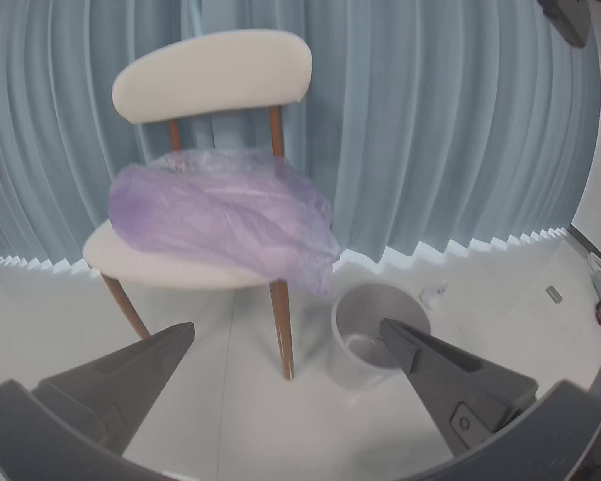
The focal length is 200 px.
Question: What's the depth of the surface at [395, 193] in this frame?
[a] 45 cm [b] 64 cm [c] 32 cm
Answer: b

Question: What is the distance between the camera and the surface at [258, 401]?
[a] 77 cm [b] 44 cm
Answer: b

Question: What's the distance to the surface at [298, 346] from the camera position?
[a] 144 cm [b] 227 cm [c] 91 cm [d] 58 cm
Answer: d

Question: For this image, determine the depth of the surface at [211, 358].
[a] 27 cm [b] 52 cm
Answer: b

Question: Is the surface at [282, 67] farther from the camera than the surface at [411, 131]?
[a] Yes [b] No
Answer: b

Question: Find the depth of the surface at [377, 55].
[a] 44 cm [b] 4 cm [c] 20 cm [d] 9 cm
Answer: a

